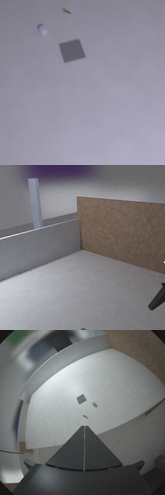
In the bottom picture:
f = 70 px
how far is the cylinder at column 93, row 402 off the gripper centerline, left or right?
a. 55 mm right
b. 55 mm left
a.
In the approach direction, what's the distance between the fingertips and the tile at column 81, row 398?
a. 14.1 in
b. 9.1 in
a.
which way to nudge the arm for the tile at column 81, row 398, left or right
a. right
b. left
b.
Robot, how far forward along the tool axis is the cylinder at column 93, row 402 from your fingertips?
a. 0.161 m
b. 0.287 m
b.
